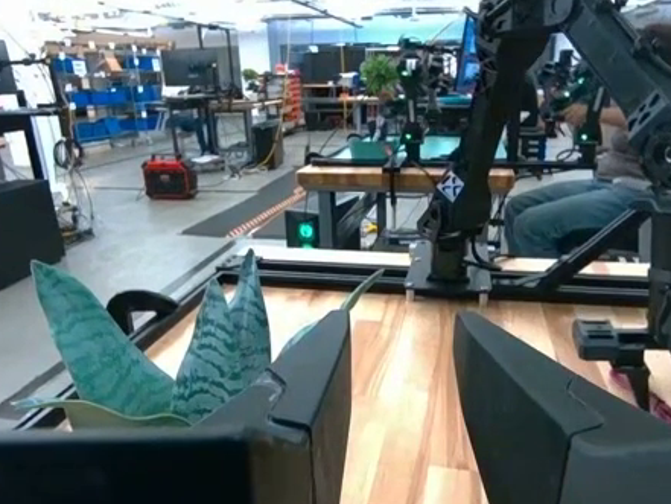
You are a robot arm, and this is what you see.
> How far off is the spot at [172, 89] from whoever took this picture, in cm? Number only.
554.9
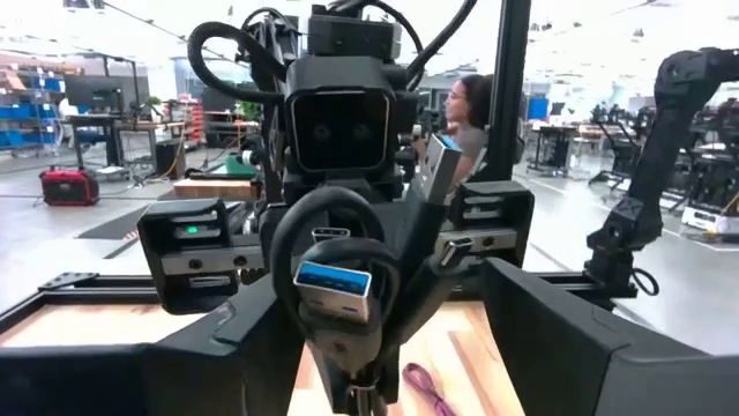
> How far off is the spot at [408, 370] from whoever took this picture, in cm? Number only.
46.4
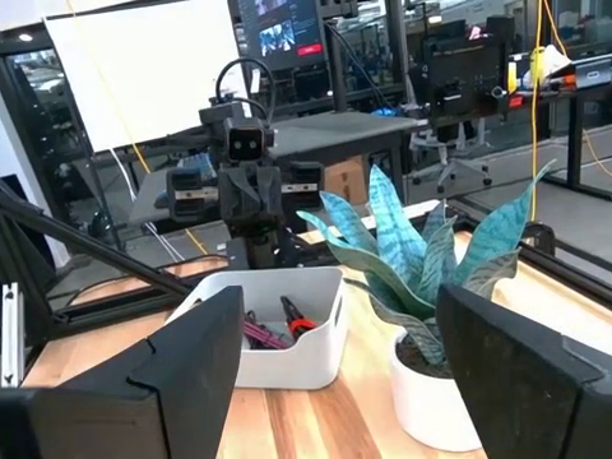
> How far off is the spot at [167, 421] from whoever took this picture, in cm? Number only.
6.0
